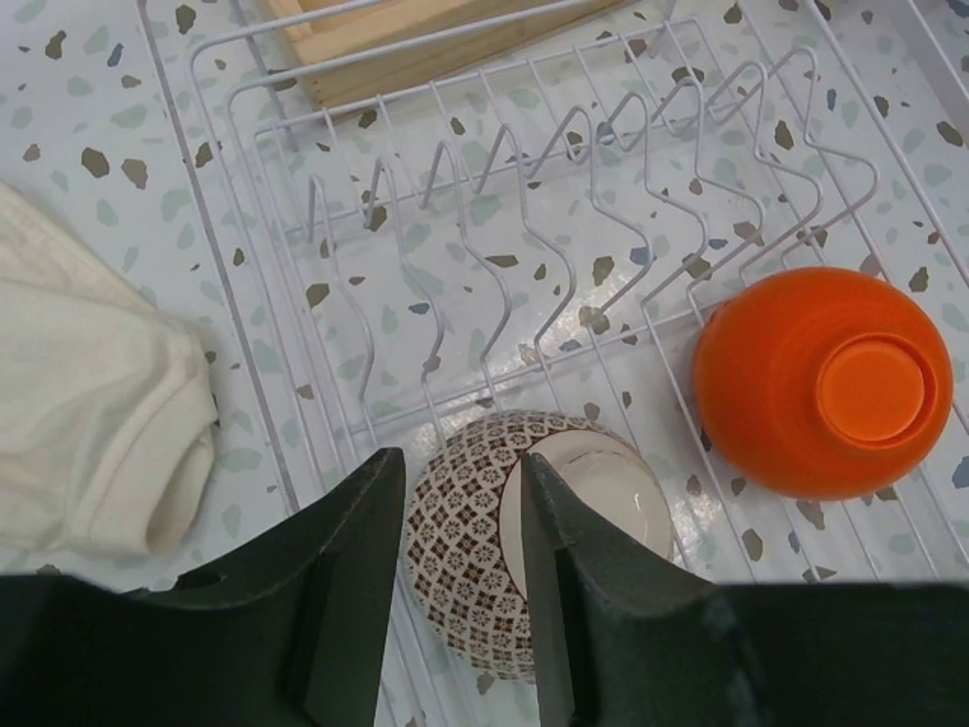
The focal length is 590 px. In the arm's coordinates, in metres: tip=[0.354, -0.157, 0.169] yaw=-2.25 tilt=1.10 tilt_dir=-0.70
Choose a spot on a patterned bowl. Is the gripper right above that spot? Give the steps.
Patterned bowl: at (465, 561)
Spot straight below the gripper: (460, 484)
Error right in the picture: about 0.002 m
Error up in the picture: about -0.027 m
Picture right, in the arm's axes = (cos(yaw), sin(yaw)) = (cos(-2.25), sin(-2.25)) = (-0.628, -0.778)
Picture up, in the arm's axes = (-sin(yaw), cos(yaw)) = (0.778, -0.628)
Move = error right * picture right + error up * picture up = 0.002 * (-0.628, -0.778) + (-0.027) * (0.778, -0.628) = (-0.022, 0.015) m
Target = tip + move = (0.354, -0.157) + (-0.022, 0.015) = (0.332, -0.142) m
Length of the move = sqrt((-0.022)^2 + 0.015^2) = 0.027 m
Lined up (within 0.02 m)? 0.027 >= 0.02, so no
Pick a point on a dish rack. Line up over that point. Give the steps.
Dish rack: at (520, 234)
Spot straight below the gripper: (460, 484)
Error right in the picture: about 0.033 m
Error up in the picture: about 0.146 m
Picture right, in the arm's axes = (cos(yaw), sin(yaw)) = (cos(-2.25), sin(-2.25)) = (-0.628, -0.778)
Picture up, in the arm's axes = (-sin(yaw), cos(yaw)) = (0.778, -0.628)
Move = error right * picture right + error up * picture up = 0.033 * (-0.628, -0.778) + 0.146 * (0.778, -0.628) = (0.093, -0.117) m
Target = tip + move = (0.354, -0.157) + (0.093, -0.117) = (0.447, -0.274) m
Length of the move = sqrt(0.093^2 + (-0.117)^2) = 0.149 m
Lined up before the move (within 0.02 m)? 0.149 >= 0.02, so no
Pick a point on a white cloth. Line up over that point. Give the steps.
White cloth: at (109, 415)
Spot straight below the gripper: (460, 484)
Error right in the picture: about -0.158 m
Error up in the picture: about 0.033 m
Picture right, in the arm's axes = (cos(yaw), sin(yaw)) = (cos(-2.25), sin(-2.25)) = (-0.628, -0.778)
Picture up, in the arm's axes = (-sin(yaw), cos(yaw)) = (0.778, -0.628)
Move = error right * picture right + error up * picture up = -0.158 * (-0.628, -0.778) + 0.033 * (0.778, -0.628) = (0.125, 0.102) m
Target = tip + move = (0.354, -0.157) + (0.125, 0.102) = (0.479, -0.055) m
Length of the move = sqrt(0.125^2 + 0.102^2) = 0.161 m
Lined up before the move (within 0.02 m)? 0.161 >= 0.02, so no
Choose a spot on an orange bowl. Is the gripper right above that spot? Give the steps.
Orange bowl: at (822, 371)
Spot straight below the gripper: (460, 484)
Error right in the picture: about 0.145 m
Error up in the picture: about 0.044 m
Picture right, in the arm's axes = (cos(yaw), sin(yaw)) = (cos(-2.25), sin(-2.25)) = (-0.628, -0.778)
Picture up, in the arm's axes = (-sin(yaw), cos(yaw)) = (0.778, -0.628)
Move = error right * picture right + error up * picture up = 0.145 * (-0.628, -0.778) + 0.044 * (0.778, -0.628) = (-0.057, -0.140) m
Target = tip + move = (0.354, -0.157) + (-0.057, -0.140) = (0.297, -0.297) m
Length of the move = sqrt((-0.057)^2 + (-0.140)^2) = 0.151 m
Lined up (within 0.02 m)? 0.151 >= 0.02, so no
